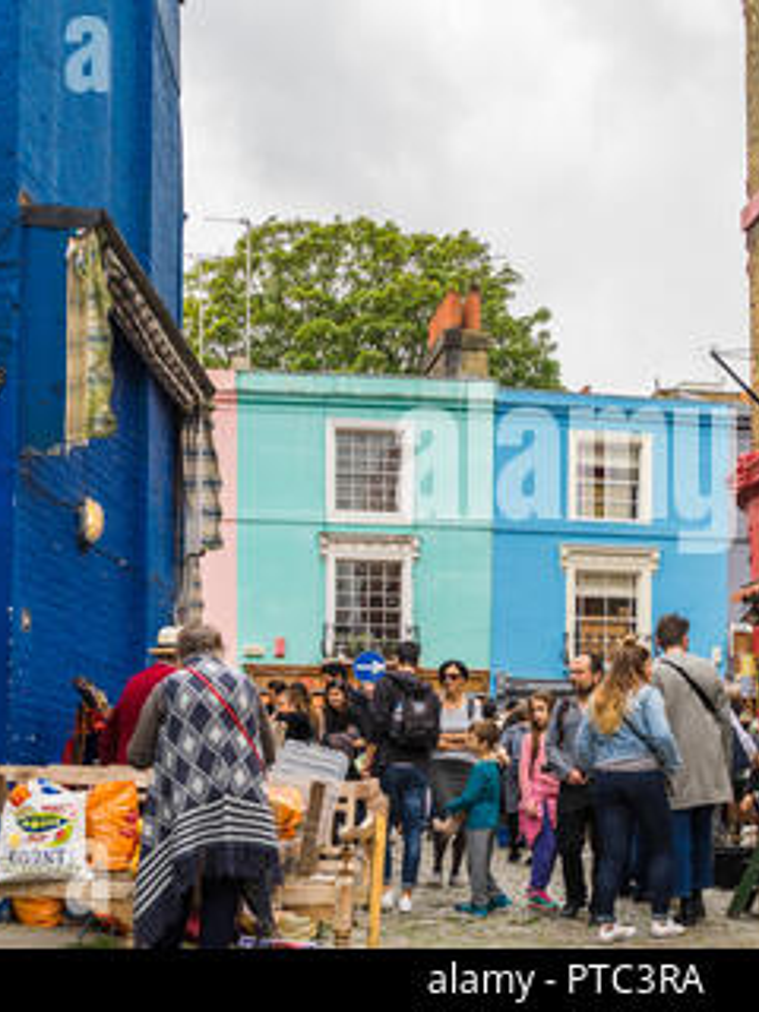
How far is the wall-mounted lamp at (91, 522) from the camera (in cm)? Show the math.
Opposite edges: (90, 497), (90, 547)
Actual size ≈ 38.8 cm
Size in pixels = 547 − 497 = 50 px
Focal length ≈ 1860 px
Distance from the camera = focal length × actual size ÷ size in pixels = 1860 × 38.8 ÷ 50 = 1443.4 cm
